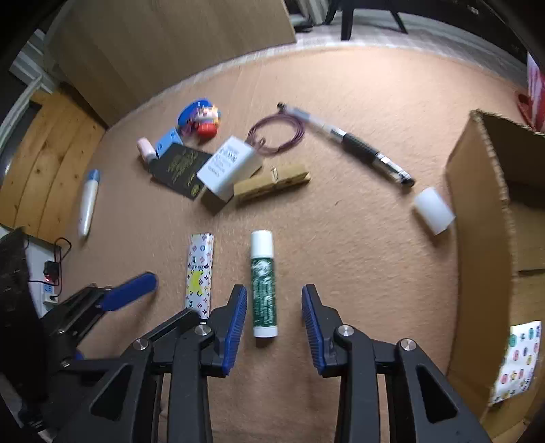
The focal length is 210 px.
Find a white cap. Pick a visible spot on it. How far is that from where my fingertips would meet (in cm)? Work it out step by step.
Where the fingertips would meet: pixel (275, 294), depth ≈ 12.9 cm
White cap: pixel (262, 248), depth ≈ 13.8 cm
Forward = object depth - fingertip depth = 13.8 - 12.9 = 0.9 cm
Right of the fingertips ≈ -0.8 cm
Down from the fingertips ≈ -2.9 cm
Distance = √(forward² + right² + down²) = √(0.9² + (-0.8)² + (-2.9)²) = 3.1 cm
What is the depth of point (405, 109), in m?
0.143
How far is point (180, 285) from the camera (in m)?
0.169
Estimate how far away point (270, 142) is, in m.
0.178
